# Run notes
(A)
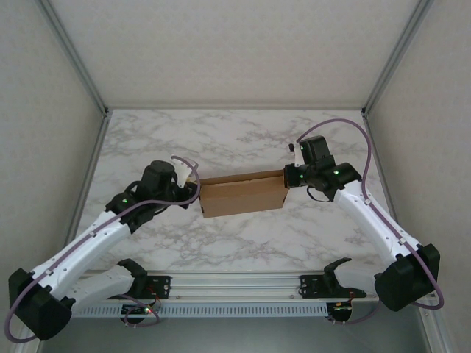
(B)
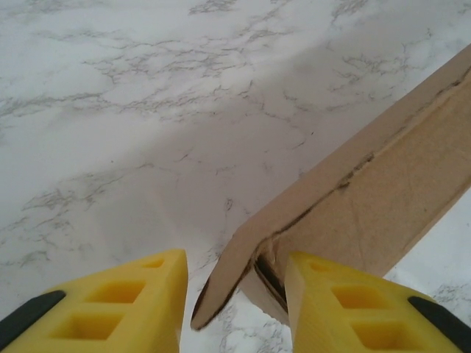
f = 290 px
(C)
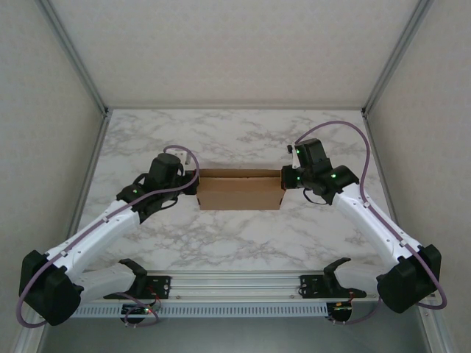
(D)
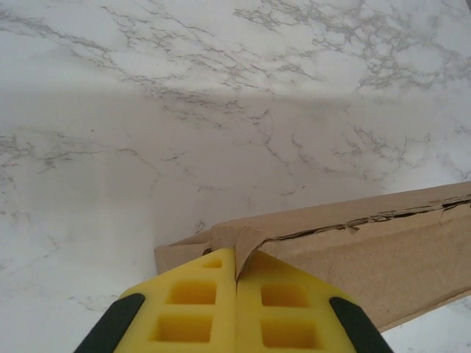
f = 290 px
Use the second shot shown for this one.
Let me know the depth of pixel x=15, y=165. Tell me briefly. Pixel x=15, y=165 lies at roughly 298 mm from the camera.
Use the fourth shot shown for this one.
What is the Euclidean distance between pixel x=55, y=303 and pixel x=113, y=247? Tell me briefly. A string stretched from pixel x=55, y=303 to pixel x=113, y=247 would measure 56 mm.
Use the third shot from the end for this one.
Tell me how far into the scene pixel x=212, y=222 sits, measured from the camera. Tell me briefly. The camera is separated from pixel x=212, y=222 by 288 mm.
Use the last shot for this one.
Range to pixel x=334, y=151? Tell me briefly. The distance between the lens and pixel x=334, y=151 is 357 mm.
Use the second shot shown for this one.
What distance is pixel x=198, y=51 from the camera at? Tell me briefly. Along the camera's viewing axis, pixel x=198, y=51 is 366 mm out.
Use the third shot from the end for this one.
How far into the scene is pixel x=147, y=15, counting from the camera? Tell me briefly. The camera is separated from pixel x=147, y=15 by 383 mm.
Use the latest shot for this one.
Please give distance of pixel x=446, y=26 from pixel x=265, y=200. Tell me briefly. Taking depth into account, pixel x=446, y=26 and pixel x=265, y=200 are 538 mm apart.
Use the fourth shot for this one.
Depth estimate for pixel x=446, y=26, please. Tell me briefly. Pixel x=446, y=26 appears at a camera distance of 543 mm.
